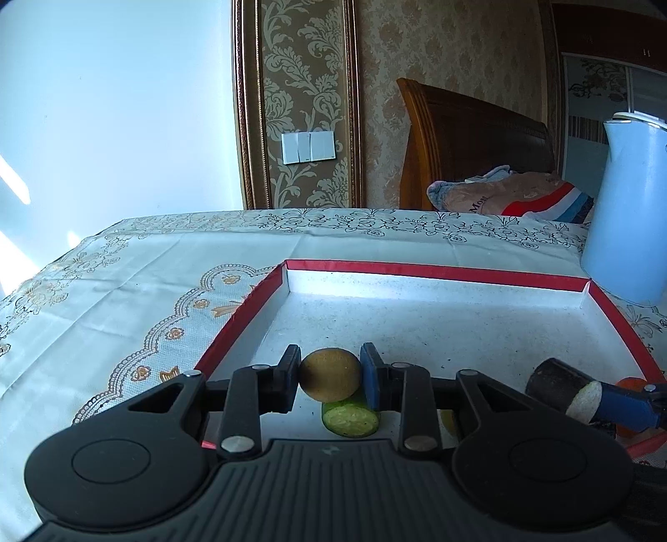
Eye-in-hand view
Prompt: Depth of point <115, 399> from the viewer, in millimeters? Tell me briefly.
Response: The photo places point <115, 399> at a depth of 180 mm.

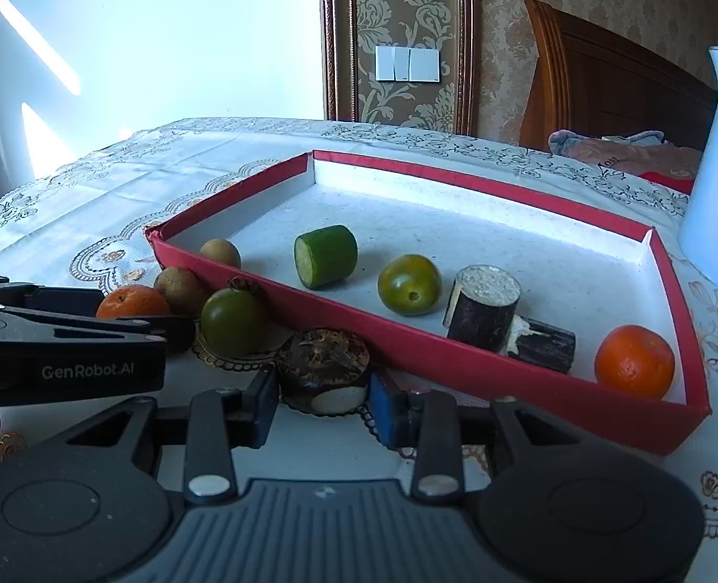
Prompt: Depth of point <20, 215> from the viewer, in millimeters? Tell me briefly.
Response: The photo places point <20, 215> at a depth of 349 mm.

